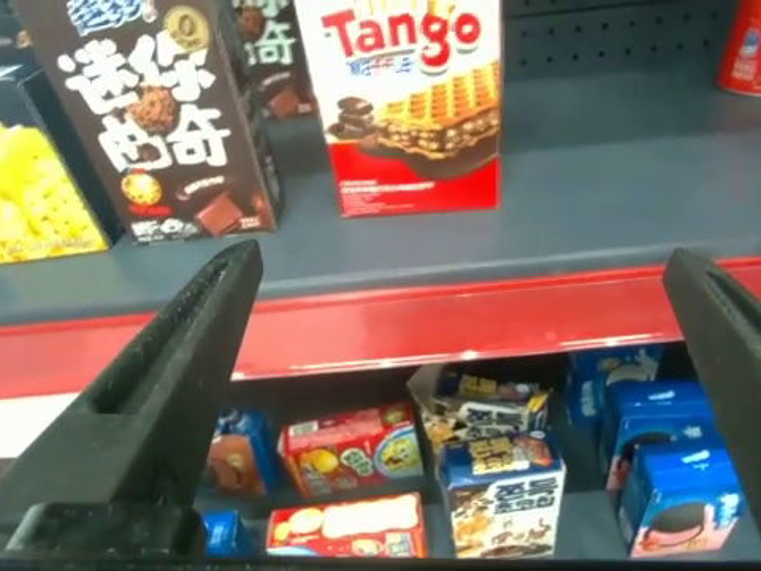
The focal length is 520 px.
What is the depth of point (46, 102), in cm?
27.2
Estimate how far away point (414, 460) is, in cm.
61.2
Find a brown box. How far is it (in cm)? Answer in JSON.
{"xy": [141, 57], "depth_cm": 25.0}
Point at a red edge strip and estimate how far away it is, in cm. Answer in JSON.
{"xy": [406, 325], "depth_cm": 27.7}
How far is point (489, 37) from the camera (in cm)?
25.6
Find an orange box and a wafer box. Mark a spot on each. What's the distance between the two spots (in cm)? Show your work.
Orange box: pixel (346, 451), depth ≈ 58.7 cm
Wafer box: pixel (401, 54), depth ≈ 25.9 cm
Gap in the image plane ≈ 30.7 cm
Depth gap = 58.7 − 25.9 = 32.8 cm
Total distance = √(gap in the image plane² + depth gap²) = √(30.7² + 32.8²) = 44.9 cm
